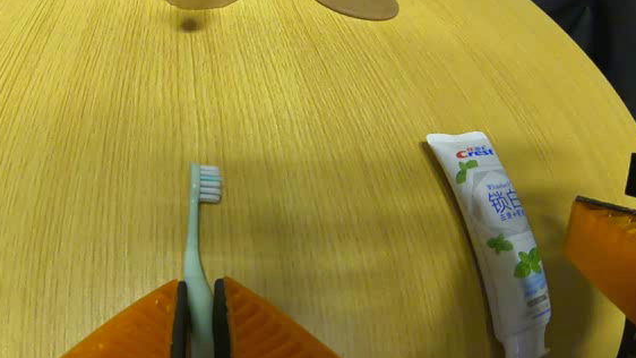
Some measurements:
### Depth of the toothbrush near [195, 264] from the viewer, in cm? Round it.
The depth is 14 cm.

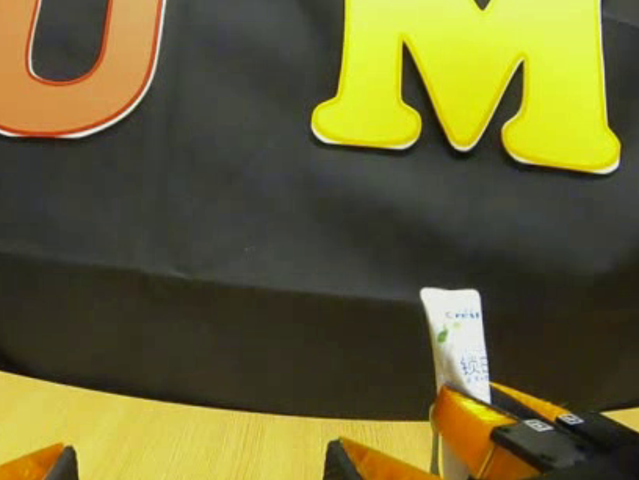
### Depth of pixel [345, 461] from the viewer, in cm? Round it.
The depth is 13 cm.

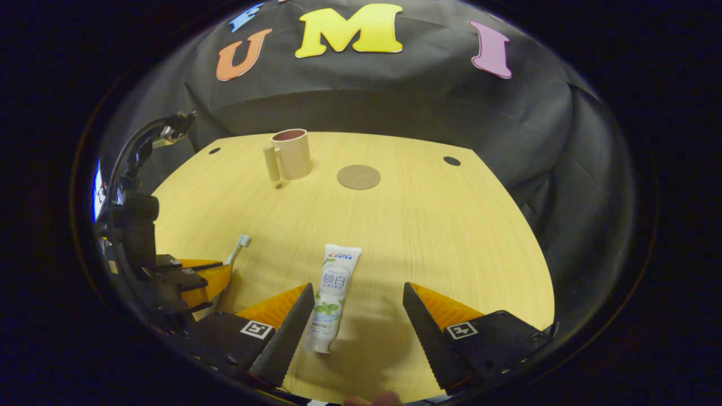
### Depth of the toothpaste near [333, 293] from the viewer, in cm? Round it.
The depth is 17 cm.

